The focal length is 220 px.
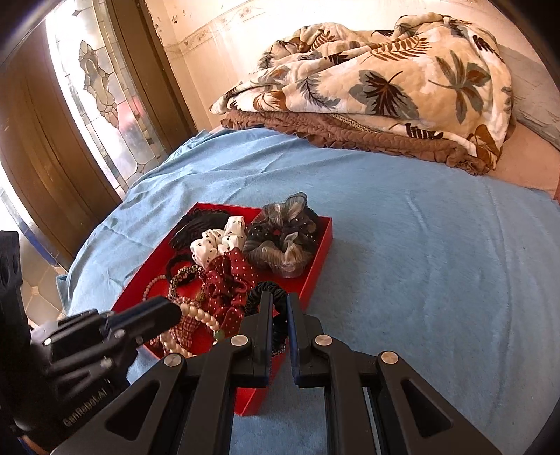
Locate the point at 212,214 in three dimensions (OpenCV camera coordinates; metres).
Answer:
(-0.095, -0.042, 0.312)

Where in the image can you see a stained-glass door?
(102, 90)

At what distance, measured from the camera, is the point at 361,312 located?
206 mm

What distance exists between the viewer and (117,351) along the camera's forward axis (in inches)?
3.18

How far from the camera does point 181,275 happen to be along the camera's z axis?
0.267 metres

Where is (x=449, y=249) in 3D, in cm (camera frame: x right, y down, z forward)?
(22.9, 0.9, 21.7)

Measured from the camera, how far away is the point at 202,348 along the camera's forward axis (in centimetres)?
20.8

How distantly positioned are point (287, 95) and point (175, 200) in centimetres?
36.8

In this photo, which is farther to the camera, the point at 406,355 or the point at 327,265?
the point at 327,265

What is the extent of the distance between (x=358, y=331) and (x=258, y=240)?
14.7cm

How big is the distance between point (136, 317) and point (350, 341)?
18.6 centimetres

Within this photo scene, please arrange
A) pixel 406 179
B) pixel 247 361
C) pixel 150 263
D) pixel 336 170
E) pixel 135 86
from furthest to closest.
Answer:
pixel 135 86 → pixel 336 170 → pixel 406 179 → pixel 150 263 → pixel 247 361

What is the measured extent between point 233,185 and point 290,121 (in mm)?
269

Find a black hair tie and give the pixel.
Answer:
(278, 294)

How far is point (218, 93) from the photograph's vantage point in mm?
915

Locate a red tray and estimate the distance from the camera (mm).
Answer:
(323, 242), 241 mm

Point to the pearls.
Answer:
[201,317]

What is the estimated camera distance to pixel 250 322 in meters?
0.091

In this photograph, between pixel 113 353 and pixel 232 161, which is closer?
pixel 113 353

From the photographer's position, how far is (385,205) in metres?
0.297

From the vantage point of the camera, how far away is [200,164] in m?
0.559
